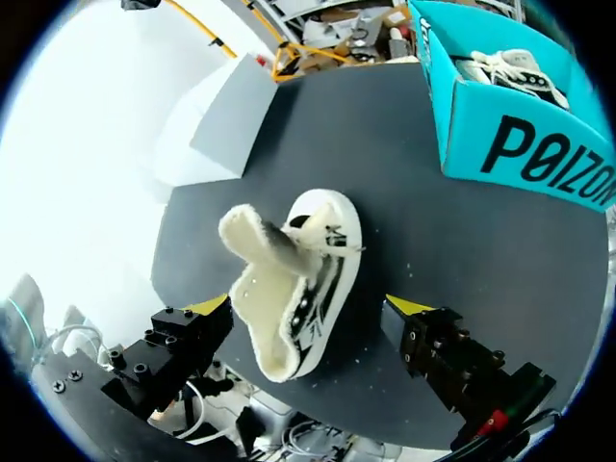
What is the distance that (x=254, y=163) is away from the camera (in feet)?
1.309

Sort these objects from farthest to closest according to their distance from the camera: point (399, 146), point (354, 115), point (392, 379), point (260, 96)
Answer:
1. point (260, 96)
2. point (354, 115)
3. point (399, 146)
4. point (392, 379)

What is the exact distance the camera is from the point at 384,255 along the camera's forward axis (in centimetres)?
23.8

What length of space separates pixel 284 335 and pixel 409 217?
197mm

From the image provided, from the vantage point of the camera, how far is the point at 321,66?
58.82 inches

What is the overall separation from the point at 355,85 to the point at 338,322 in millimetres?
425

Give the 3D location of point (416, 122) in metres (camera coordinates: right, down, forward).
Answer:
(0.167, -0.164, 0.255)

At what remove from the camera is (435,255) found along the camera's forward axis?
0.206 m

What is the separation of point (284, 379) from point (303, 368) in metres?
0.029

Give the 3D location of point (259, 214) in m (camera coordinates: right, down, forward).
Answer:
(-0.088, -0.025, 0.354)

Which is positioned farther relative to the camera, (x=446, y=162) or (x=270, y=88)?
(x=270, y=88)

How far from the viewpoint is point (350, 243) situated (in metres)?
0.219

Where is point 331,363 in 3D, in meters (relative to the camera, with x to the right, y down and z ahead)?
(0.030, 0.182, 0.229)

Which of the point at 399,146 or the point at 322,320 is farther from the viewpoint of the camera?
the point at 399,146

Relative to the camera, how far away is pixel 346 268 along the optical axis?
22.4 cm

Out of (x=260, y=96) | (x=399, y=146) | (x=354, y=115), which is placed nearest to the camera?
(x=399, y=146)

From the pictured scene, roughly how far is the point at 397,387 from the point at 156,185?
163.6 cm

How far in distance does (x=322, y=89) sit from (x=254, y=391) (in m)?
1.640

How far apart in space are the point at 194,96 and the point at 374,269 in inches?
28.22

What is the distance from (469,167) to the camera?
0.180 meters

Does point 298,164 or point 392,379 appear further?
point 298,164

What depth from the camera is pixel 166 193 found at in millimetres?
1228

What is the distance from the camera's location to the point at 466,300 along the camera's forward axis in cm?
17.3
